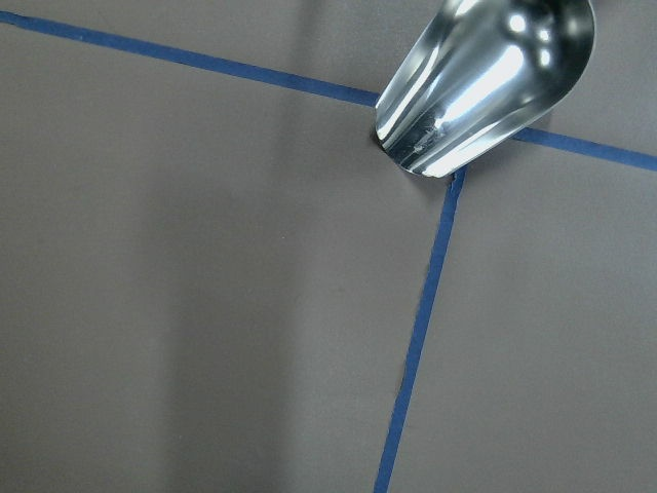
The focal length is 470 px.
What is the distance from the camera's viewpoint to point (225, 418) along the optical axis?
360mm

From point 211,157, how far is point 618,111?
29.4 centimetres

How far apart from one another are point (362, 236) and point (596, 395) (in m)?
0.210

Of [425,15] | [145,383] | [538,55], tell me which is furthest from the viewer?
[145,383]

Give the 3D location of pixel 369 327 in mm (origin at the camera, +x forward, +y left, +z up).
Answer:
(353, -29, -61)

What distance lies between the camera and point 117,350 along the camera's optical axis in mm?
359

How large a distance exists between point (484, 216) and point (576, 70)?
4.33 inches

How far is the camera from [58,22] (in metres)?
0.345

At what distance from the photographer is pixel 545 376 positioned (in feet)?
1.153

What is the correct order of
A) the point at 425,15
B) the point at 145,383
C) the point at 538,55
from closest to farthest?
1. the point at 538,55
2. the point at 425,15
3. the point at 145,383

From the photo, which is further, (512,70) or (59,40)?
(59,40)

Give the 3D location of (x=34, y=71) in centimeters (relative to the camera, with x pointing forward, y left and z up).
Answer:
(34.8, 21.7, 12.8)

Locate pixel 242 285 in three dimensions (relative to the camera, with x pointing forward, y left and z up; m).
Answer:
(0.354, 0.065, -0.030)

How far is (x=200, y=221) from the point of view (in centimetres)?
35.1

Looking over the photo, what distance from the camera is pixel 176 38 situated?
13.53 inches

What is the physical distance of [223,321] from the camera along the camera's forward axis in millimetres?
356

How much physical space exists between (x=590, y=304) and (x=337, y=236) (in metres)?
0.192

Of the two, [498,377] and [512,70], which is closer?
[512,70]

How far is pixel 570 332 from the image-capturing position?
0.349m

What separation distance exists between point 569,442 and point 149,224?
35.3 centimetres

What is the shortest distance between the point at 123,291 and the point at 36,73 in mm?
172

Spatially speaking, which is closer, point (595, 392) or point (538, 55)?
point (538, 55)

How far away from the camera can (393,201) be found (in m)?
0.347
